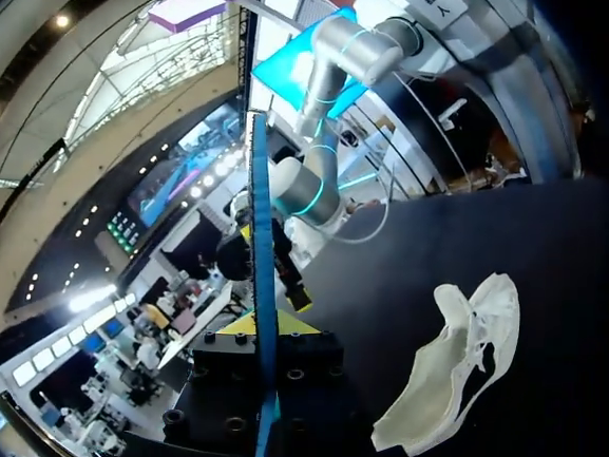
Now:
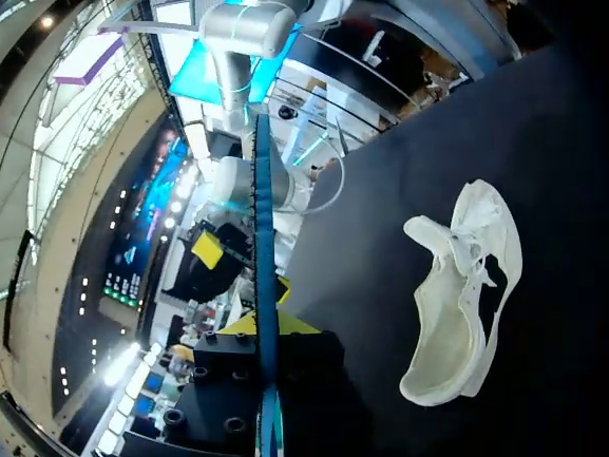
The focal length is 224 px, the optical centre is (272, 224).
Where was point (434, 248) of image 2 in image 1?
[449, 318]
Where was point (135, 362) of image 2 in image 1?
[105, 302]
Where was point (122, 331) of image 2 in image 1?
[106, 269]
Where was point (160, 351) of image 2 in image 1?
[133, 303]
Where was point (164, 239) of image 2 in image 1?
[184, 204]
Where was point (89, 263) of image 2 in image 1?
[105, 194]
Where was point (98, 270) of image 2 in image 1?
[111, 205]
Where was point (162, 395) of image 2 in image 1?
[115, 342]
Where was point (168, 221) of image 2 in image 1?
[195, 190]
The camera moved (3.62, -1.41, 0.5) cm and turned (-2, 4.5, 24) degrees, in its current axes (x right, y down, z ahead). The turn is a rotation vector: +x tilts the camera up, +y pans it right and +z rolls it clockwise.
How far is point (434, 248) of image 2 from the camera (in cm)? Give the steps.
In image 1: (449, 318)
Lens distortion: too large to triangulate
Estimated depth: about 18.7 cm
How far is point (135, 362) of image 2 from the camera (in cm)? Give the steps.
In image 1: (105, 302)
Lens distortion: too large to triangulate
Estimated depth: about 513.8 cm
